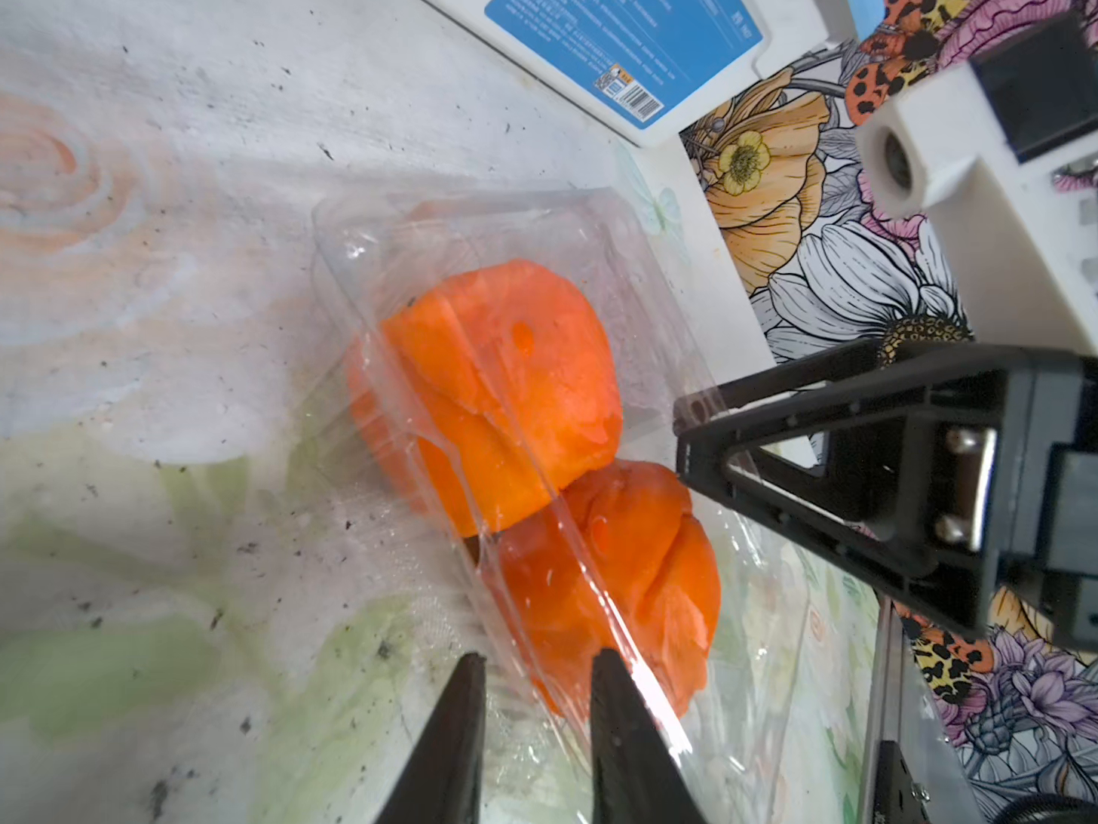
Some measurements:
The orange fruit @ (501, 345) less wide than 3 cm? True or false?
False
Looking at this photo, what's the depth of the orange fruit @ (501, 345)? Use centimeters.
12.9 cm
